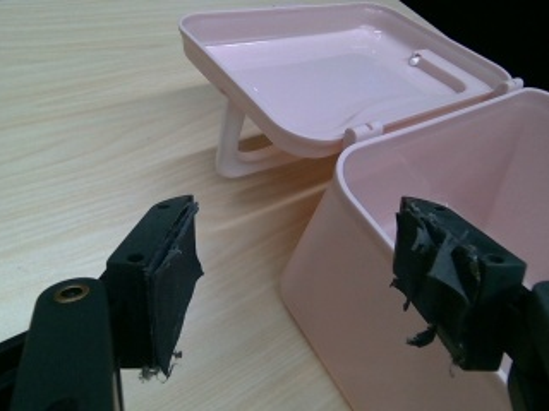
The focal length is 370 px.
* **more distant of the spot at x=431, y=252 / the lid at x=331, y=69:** the lid at x=331, y=69
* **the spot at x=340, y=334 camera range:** 20.7 centimetres
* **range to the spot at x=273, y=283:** 26.8 centimetres
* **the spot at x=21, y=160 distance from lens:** 27.8 centimetres
